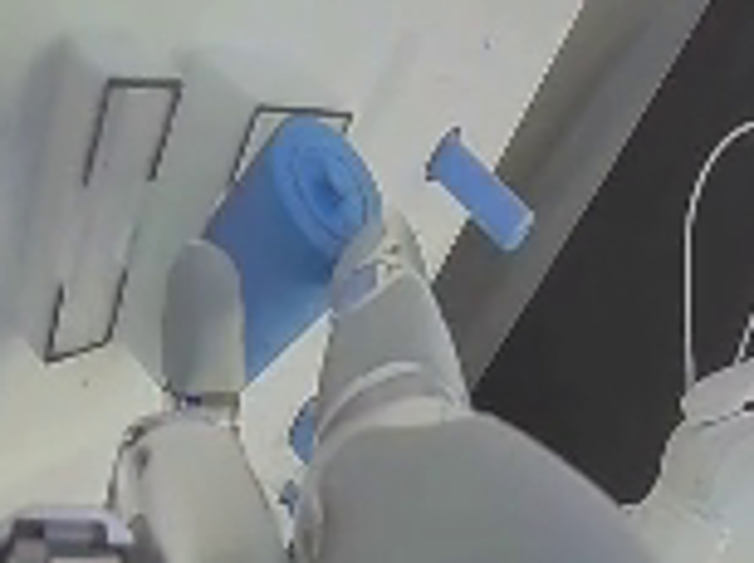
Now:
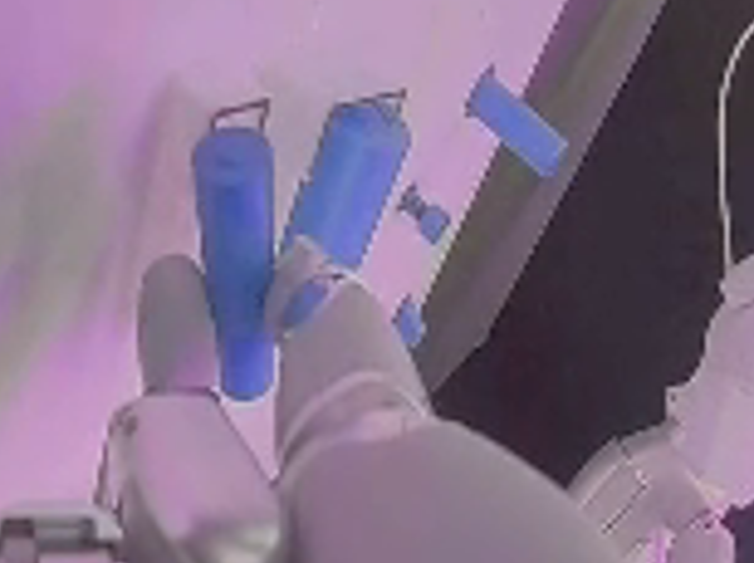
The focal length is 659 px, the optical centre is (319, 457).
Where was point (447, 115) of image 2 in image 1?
[409, 173]
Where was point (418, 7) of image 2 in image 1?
[385, 41]
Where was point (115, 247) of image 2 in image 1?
[13, 233]
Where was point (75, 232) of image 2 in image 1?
out of view
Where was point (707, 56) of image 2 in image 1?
[677, 173]
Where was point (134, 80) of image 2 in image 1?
[45, 34]
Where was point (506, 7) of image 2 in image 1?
[481, 70]
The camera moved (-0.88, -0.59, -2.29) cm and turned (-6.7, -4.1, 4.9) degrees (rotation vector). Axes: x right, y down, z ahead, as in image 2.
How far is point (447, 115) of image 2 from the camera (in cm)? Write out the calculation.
Same point in image 1: (409, 173)
Lens distortion: too large to triangulate
Depth ≈ 24.9 cm
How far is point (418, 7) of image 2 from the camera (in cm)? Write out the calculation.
Same point in image 1: (385, 41)
Lens distortion: too large to triangulate
Depth ≈ 18.3 cm
